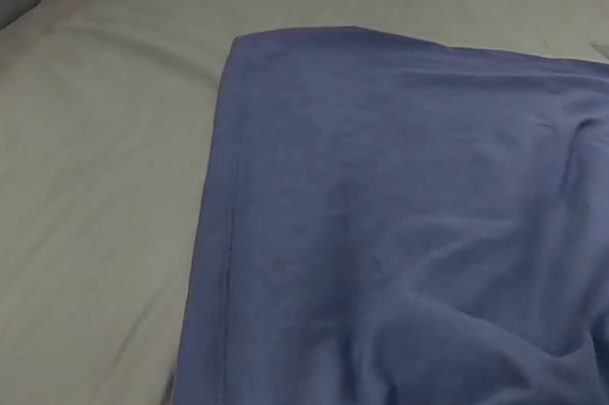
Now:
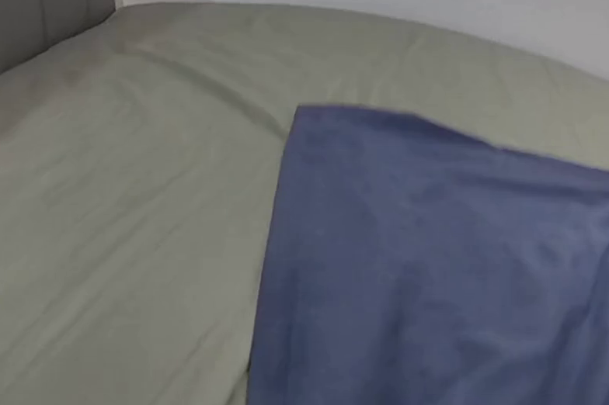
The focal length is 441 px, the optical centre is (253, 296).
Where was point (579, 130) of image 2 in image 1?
[546, 35]
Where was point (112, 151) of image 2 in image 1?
[39, 136]
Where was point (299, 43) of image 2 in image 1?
out of view
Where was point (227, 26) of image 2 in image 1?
out of view
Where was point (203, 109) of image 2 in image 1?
[132, 73]
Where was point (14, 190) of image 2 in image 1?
out of view
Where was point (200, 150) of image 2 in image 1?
[129, 115]
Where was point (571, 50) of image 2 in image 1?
out of view
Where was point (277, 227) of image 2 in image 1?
[212, 183]
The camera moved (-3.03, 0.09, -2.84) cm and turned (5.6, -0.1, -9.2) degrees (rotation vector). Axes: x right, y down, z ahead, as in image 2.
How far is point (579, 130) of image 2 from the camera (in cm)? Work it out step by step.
Match in image 1: (546, 35)
Lens distortion: too large to triangulate
Depth by eye ≈ 47.4 cm
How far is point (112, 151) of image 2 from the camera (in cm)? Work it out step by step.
Match in image 1: (39, 136)
Lens distortion: too large to triangulate
Depth by eye ≈ 36.4 cm
